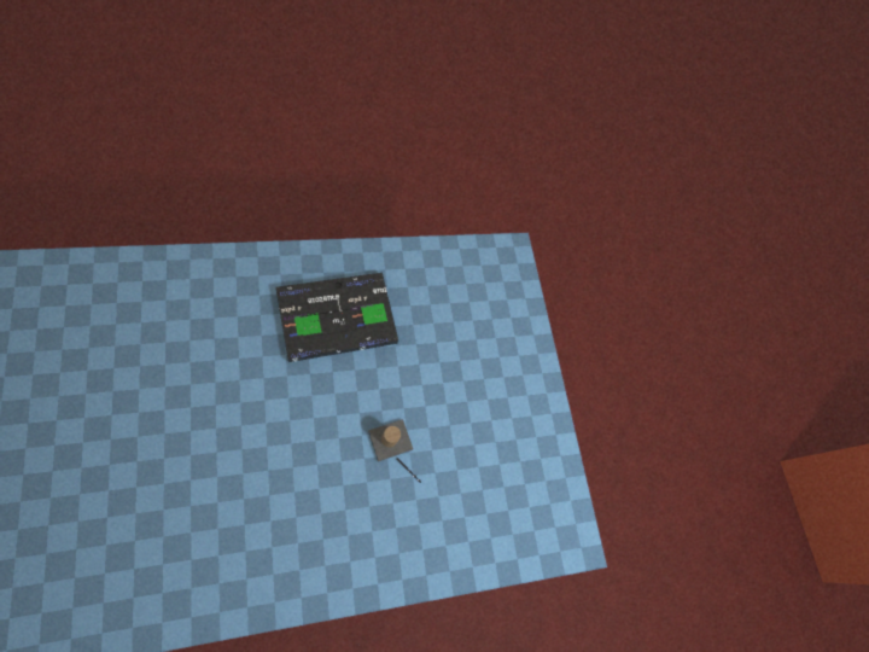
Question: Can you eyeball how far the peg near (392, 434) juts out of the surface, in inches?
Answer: 2

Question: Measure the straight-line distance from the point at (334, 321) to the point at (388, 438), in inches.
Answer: 10

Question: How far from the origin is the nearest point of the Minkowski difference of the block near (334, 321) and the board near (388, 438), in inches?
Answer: 6

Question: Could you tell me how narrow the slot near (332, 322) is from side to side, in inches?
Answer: 2

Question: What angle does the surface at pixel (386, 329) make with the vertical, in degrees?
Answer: 90

